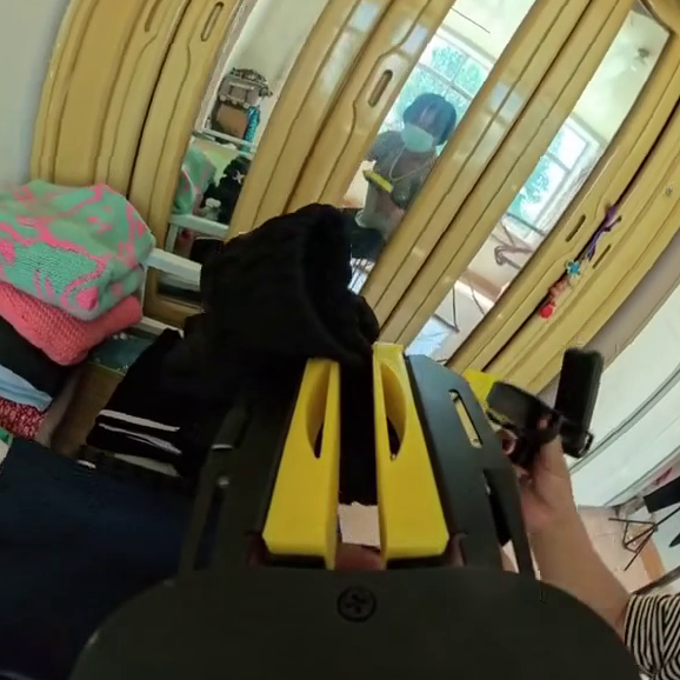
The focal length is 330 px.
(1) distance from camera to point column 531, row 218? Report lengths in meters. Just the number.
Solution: 1.017
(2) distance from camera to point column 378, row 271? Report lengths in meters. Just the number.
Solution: 1.061
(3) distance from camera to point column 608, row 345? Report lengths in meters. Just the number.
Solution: 1.247
